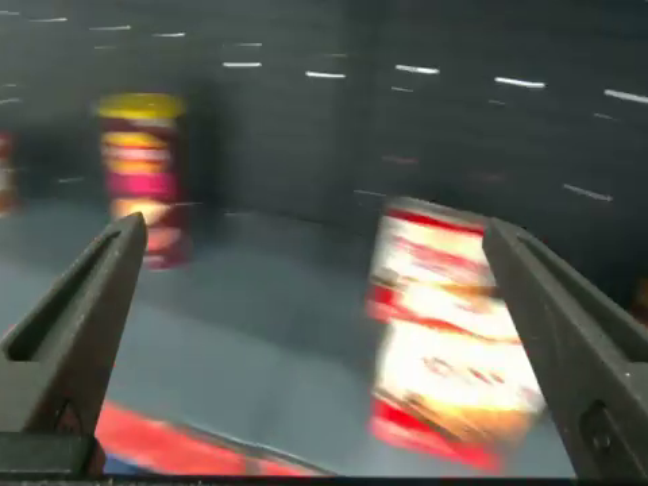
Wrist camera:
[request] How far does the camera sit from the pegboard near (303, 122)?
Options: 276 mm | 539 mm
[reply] 539 mm
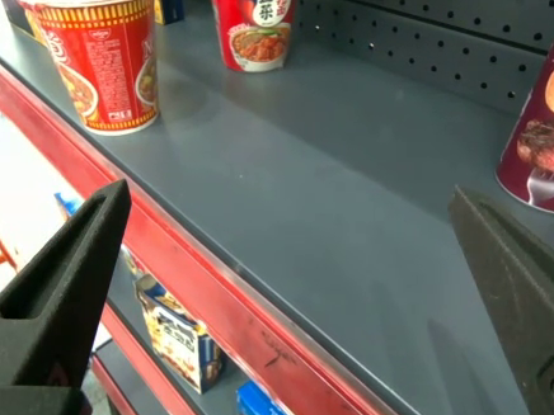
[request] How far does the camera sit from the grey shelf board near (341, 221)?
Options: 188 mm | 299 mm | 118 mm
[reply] 299 mm
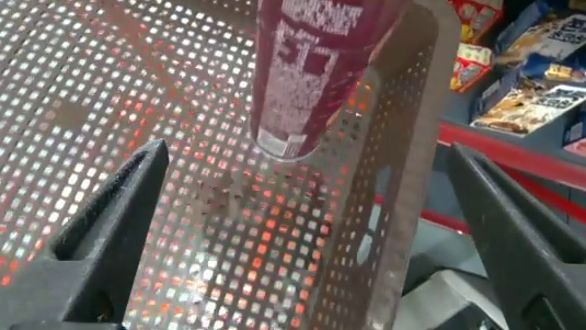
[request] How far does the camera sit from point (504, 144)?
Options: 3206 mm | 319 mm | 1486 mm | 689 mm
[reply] 689 mm
